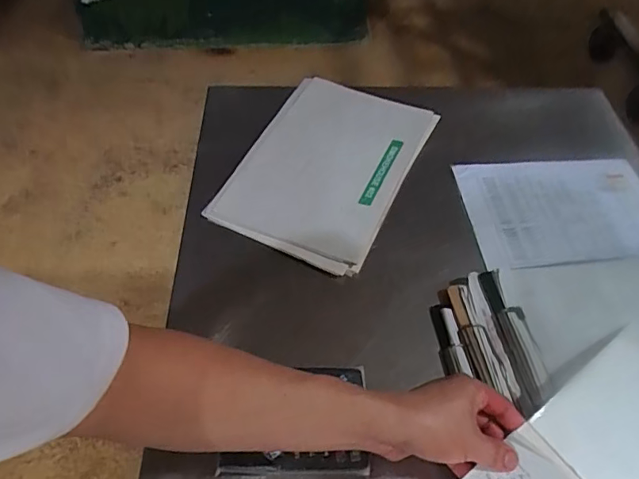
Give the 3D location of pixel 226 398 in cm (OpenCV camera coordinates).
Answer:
(-7.2, 12.2, 37.8)

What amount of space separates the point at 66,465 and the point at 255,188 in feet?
3.67

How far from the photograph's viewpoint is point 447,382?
0.44 m

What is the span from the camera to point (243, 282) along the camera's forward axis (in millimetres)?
621

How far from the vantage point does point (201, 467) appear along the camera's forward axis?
1.590ft

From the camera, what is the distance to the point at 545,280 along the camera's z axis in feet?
2.04

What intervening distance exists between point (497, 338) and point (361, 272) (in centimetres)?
18.0

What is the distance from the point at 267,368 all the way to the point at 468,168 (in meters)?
0.51

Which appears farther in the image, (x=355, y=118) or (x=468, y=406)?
(x=355, y=118)

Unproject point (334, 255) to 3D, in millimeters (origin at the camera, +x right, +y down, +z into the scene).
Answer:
(19, 21, 635)

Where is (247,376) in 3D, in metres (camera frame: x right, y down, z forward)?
(-0.057, 0.109, 0.392)

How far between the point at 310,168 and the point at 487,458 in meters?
0.47

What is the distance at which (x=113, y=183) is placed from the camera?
81.24 inches

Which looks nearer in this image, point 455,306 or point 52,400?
point 52,400

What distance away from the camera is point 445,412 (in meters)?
0.42

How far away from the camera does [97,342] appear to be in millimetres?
308

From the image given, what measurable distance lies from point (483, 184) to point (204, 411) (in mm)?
549

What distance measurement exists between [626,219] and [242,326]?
55.8 cm

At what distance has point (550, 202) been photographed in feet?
2.39

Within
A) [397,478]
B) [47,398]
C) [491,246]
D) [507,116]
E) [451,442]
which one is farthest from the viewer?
[507,116]

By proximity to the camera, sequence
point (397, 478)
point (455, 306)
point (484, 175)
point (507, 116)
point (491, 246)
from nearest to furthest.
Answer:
1. point (397, 478)
2. point (455, 306)
3. point (491, 246)
4. point (484, 175)
5. point (507, 116)

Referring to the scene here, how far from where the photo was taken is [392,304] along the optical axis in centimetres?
60.2
